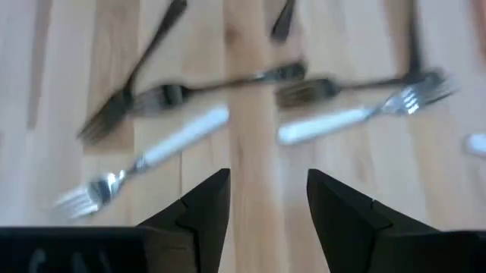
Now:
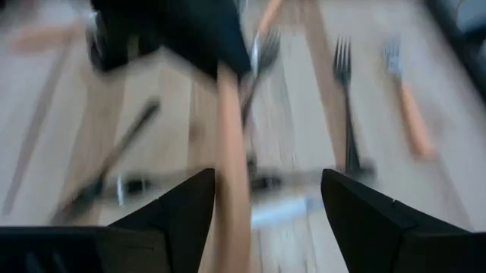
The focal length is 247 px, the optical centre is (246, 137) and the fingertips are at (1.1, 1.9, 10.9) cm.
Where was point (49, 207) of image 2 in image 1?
[77, 122]
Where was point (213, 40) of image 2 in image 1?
out of view
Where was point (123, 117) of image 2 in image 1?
[144, 13]
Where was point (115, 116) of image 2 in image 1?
[135, 16]
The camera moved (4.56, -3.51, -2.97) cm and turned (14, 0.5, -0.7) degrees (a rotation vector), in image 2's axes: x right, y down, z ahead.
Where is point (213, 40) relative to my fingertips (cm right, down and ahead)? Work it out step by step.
Same point in image 1: out of view, so can't triangulate
Estimated depth: about 11.7 cm
Right of the camera = (x - centre x) * depth / focal length = (213 - 246) * 11.7 / 247 = -1.6 cm
Down from the camera = (y - centre y) * depth / focal length = (40 - 137) * 11.7 / 247 = -4.6 cm
From the fingertips = (right, down, depth) - fingertips = (-1.6, -4.6, 11.7) - (1.1, 1.9, 10.9) = (-2.7, -6.5, 0.8) cm
Between the fingers? no
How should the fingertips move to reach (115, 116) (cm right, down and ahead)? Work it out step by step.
Same point in image 1: (135, 16)
Lens distortion: small
Corrected for the turn = (135, 16) rotated by (-14, -0.5, 0.7) degrees = (143, 83)
Shift in y = 83 - 116 = -33 px
Pixels from centre = 83 - 137 = -54 px
Depth = (focal length * move down - pixels from centre * move ahead) / shift = (247 * (-3.51) - (-54) * (-2.97)) / (-33) = (-866.97 - 160.38) / (-33) = -1027.35 / (-33) = 31.1 cm
Right of the camera = (x - centre x) * depth / focal length = (115 - 246) * 31.1 / 247 = -16.5 cm
Down from the camera = (y - centre y) * depth / focal length = (116 - 137) * 31.1 / 247 = -2.6 cm
From the fingertips = (right, down, depth) - fingertips = (-16.5, -2.6, 31.1) - (1.1, 1.9, 10.9) = (-17.6, -4.5, 20.2) cm
Between the fingers? no
